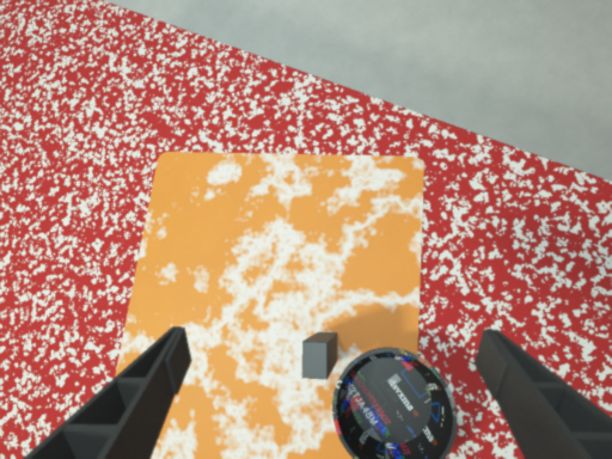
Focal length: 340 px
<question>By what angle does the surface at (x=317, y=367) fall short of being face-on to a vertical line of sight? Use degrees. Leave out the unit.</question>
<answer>0</answer>
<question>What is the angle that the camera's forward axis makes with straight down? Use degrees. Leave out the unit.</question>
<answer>16</answer>
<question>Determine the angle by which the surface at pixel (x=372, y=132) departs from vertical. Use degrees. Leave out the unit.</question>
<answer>90</answer>
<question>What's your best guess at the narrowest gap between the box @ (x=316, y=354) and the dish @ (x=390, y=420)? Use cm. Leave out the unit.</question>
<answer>0.7</answer>
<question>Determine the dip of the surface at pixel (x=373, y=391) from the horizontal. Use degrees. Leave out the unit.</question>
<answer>0</answer>
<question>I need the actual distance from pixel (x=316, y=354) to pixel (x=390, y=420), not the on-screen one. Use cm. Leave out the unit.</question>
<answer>10.3</answer>
